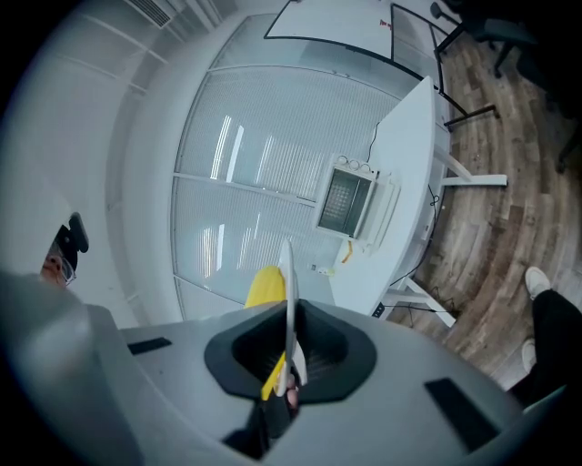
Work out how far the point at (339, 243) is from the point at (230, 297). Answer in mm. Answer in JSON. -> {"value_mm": 1172}
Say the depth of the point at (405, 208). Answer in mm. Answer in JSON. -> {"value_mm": 400}
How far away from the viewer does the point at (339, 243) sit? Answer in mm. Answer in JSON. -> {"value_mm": 1034}
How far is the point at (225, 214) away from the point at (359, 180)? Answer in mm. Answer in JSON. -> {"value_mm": 1003}
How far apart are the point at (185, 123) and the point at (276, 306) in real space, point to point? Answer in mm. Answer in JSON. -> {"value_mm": 1673}
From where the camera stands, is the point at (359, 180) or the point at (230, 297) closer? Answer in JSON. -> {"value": "point at (359, 180)"}
